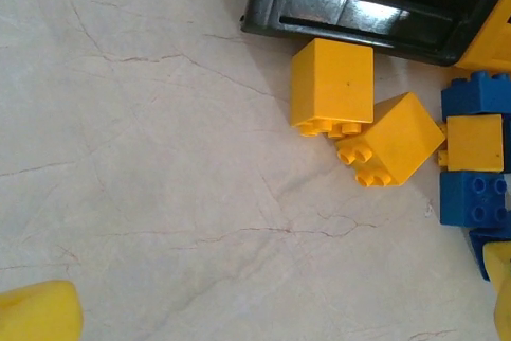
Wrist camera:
> Gripper shoves the blue brick at (484, 94) sideways, camera view: which way does it go, left or right?
right
> If I add a logo on one half, which half keeps it off the glossy yellow brick at (474, 137), left or right?
left
> For someone looking through this camera's viewfinder, is the blue brick at (484, 94) on their left or right?
right
